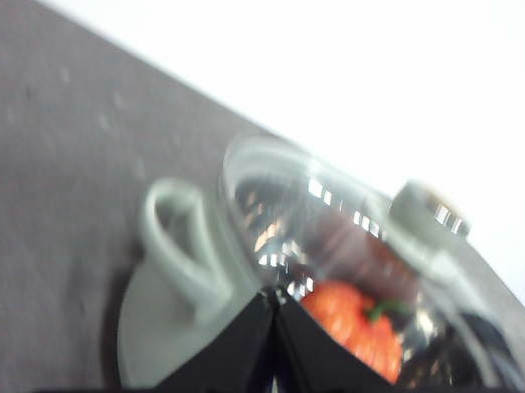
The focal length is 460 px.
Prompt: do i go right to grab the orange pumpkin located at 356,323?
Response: yes

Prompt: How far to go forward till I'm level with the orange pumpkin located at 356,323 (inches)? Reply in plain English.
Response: 5.4 inches from the fingertips.

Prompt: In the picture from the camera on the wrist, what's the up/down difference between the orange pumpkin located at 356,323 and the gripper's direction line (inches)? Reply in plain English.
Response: You need 4.0 inches down.

